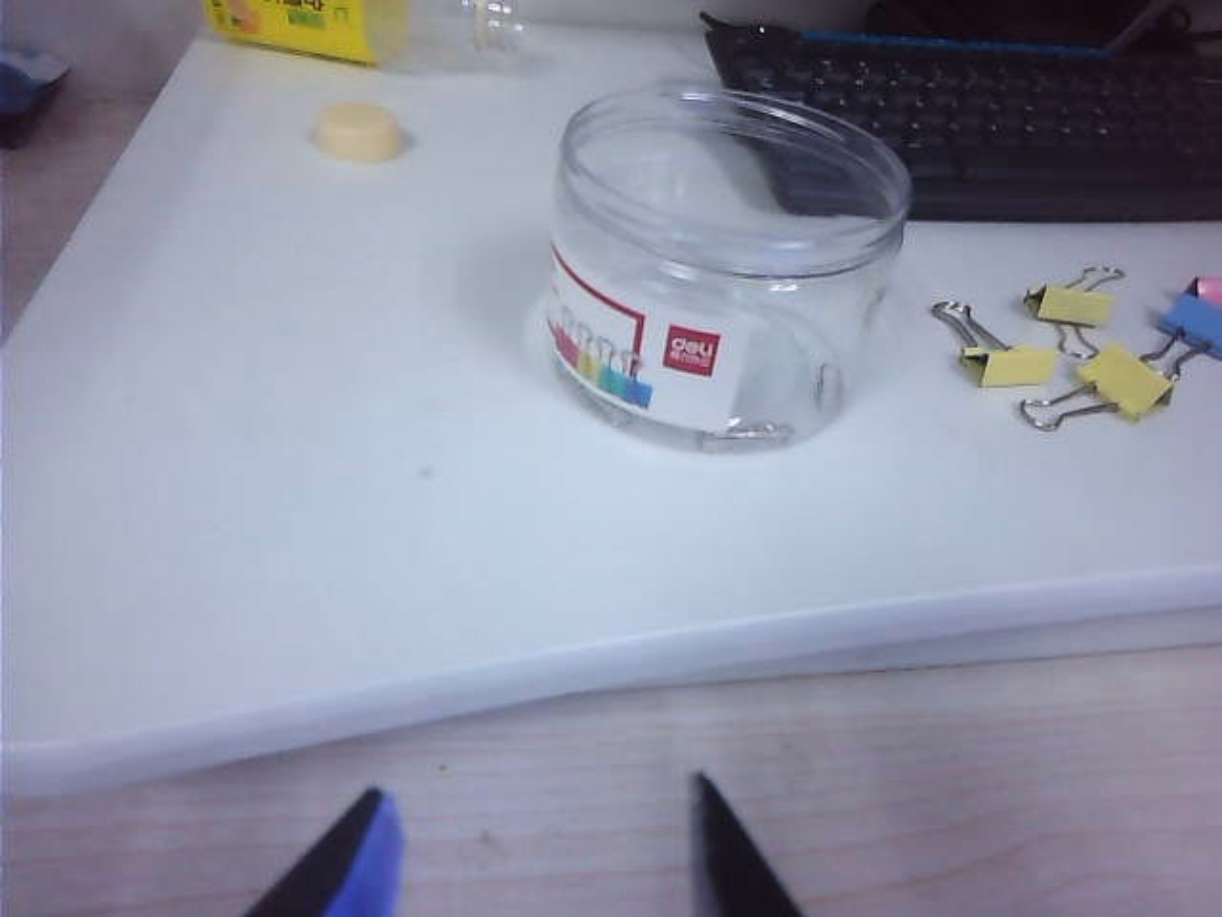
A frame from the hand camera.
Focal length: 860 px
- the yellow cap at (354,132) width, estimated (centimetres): 3.3
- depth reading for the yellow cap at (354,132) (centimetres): 35.5
